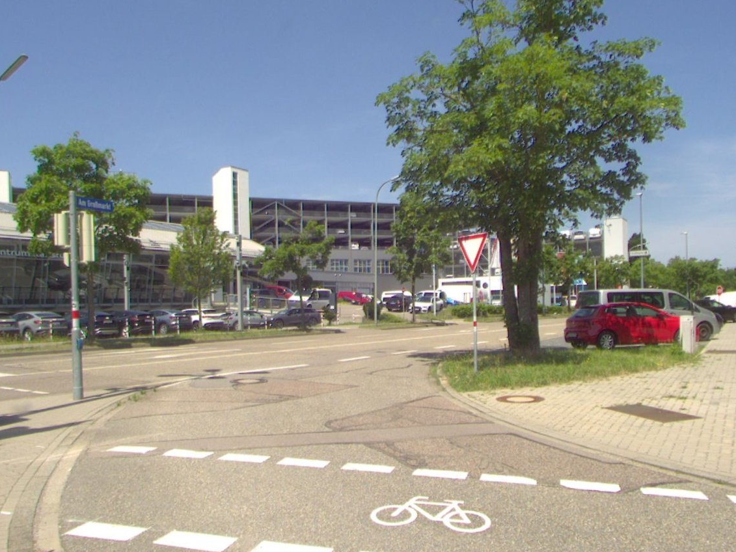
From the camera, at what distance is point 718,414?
28.8 ft

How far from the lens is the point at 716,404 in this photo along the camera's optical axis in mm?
9604

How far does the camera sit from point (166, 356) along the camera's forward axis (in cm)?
2044

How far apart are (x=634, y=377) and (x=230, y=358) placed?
11659 millimetres

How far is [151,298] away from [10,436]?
1900 inches

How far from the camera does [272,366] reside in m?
17.3

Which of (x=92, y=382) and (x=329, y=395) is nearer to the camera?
(x=329, y=395)

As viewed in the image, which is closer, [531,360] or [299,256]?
[531,360]

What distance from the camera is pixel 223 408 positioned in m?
9.93

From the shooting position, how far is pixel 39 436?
303 inches

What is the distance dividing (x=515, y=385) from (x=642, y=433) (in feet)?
13.1

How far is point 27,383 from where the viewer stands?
13.5 meters

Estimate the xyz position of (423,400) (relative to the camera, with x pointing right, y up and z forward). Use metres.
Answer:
(0.94, -2.05, 10.95)

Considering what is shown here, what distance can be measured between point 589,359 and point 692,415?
574cm

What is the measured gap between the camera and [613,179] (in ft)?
53.5

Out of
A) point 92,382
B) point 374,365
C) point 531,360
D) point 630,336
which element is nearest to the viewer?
point 92,382

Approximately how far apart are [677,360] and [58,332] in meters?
25.4

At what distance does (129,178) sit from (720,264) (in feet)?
216

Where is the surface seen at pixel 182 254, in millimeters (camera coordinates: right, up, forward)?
(-10298, 1104, 35116)

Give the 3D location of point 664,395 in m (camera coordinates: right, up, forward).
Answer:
(4.85, -1.88, 10.57)

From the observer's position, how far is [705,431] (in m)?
7.94

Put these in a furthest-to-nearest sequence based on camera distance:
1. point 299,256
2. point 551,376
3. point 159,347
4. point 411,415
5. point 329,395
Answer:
point 299,256
point 159,347
point 551,376
point 329,395
point 411,415

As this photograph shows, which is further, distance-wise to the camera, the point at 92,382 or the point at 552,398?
the point at 92,382
